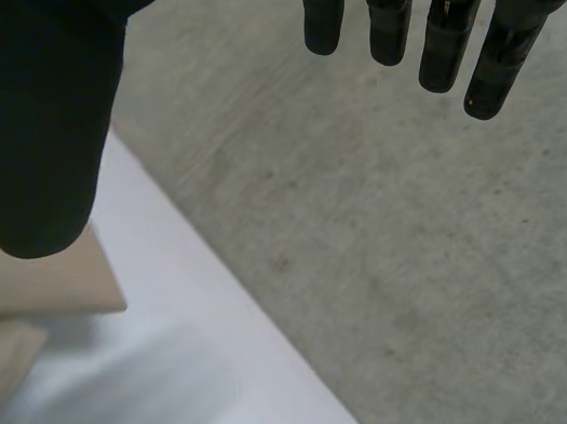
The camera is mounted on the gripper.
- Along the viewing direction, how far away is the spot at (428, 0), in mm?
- It's roughly 571mm from the lens.
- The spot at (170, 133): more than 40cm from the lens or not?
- Yes
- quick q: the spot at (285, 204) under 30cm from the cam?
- No
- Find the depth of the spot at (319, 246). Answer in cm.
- The camera is 63.5cm from the spot at (319, 246).
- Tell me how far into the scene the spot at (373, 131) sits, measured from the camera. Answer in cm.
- 60.3cm, roughly.
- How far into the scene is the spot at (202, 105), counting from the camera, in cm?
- Close to 68.4cm.
